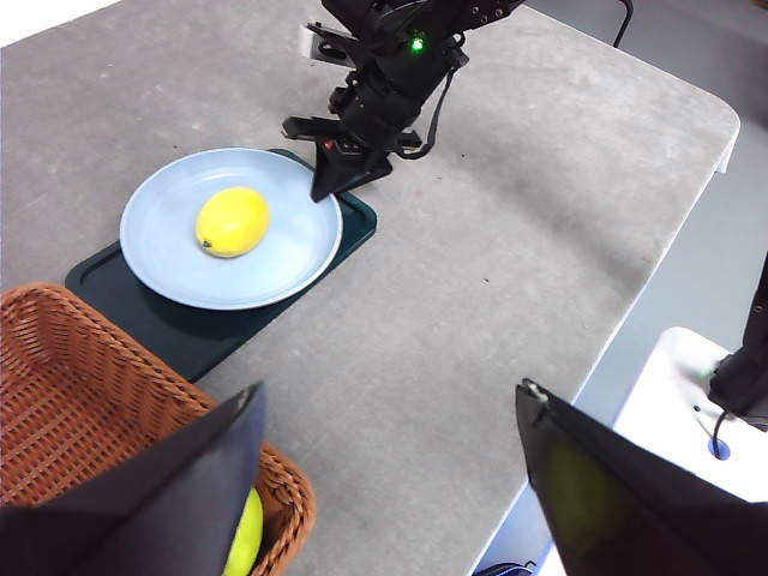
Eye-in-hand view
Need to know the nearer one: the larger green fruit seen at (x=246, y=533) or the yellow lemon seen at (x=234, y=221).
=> The larger green fruit.
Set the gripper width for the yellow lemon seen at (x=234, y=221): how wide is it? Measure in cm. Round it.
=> About 7 cm.
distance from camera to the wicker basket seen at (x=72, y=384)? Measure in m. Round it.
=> About 0.43 m.
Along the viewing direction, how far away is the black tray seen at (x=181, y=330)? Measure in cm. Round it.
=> About 47 cm.
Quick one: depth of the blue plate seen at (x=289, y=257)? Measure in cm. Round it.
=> About 53 cm.
